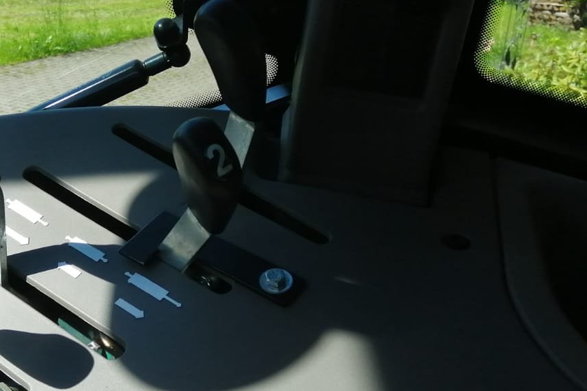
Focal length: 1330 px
The black lever knob at (234, 55) — depth?
[1] 48.0 centimeters [2] 94.2 centimeters
2
